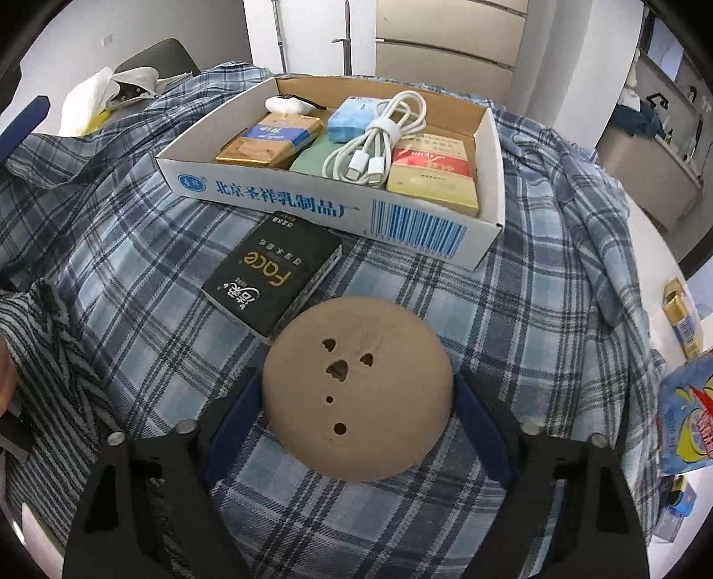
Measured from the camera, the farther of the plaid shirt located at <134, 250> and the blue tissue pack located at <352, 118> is the blue tissue pack.
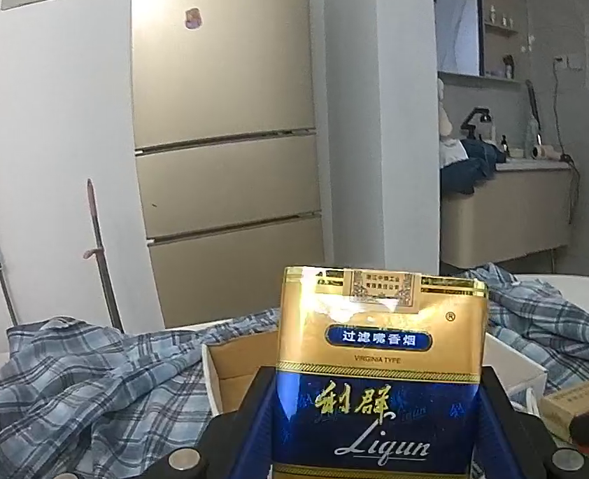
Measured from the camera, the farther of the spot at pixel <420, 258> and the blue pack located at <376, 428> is the spot at pixel <420, 258>.
